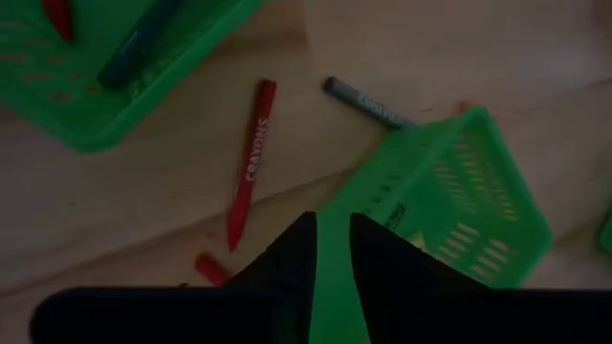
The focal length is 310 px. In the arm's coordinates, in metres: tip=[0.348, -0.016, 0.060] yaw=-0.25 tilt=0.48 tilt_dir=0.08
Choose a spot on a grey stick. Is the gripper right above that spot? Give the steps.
Grey stick: pixel (368, 103)
Going straight down, the gripper lands at: (271, 187)
Gap right in the image ≈ 0.057 m
Gap up in the image ≈ 0.044 m
Image right, in the arm's axes = (cos(yaw), sin(yaw)) = (cos(-0.25), sin(-0.25)) = (0.969, -0.247)
Image up, in the arm's axes = (-sin(yaw), cos(yaw)) = (0.247, 0.969)
Move = gap right * image right + gap up * image up = 0.057 * (0.969, -0.247) + 0.044 * (0.247, 0.969) = (0.066, 0.029) m
Goal = tip + move = (0.348, -0.016) + (0.066, 0.029) = (0.414, 0.013) m
Distance to move = sqrt(0.066^2 + 0.029^2) = 0.072 m
Lined up (within 0.02 m)? 0.072 >= 0.02, so no
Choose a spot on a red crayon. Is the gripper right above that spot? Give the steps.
Red crayon: pixel (251, 157)
Going straight down, the gripper lands at: (271, 187)
Gap right in the image ≈ -0.012 m
Gap up in the image ≈ 0.018 m
Image right, in the arm's axes = (cos(yaw), sin(yaw)) = (cos(-0.25), sin(-0.25)) = (0.969, -0.247)
Image up, in the arm's axes = (-sin(yaw), cos(yaw)) = (0.247, 0.969)
Move = gap right * image right + gap up * image up = -0.012 * (0.969, -0.247) + 0.018 * (0.247, 0.969) = (-0.007, 0.020) m
Goal = tip + move = (0.348, -0.016) + (-0.007, 0.020) = (0.341, 0.004) m
Distance to move = sqrt((-0.007)^2 + 0.020^2) = 0.021 m
Lined up (within 0.02 m)? 0.021 >= 0.02, so no
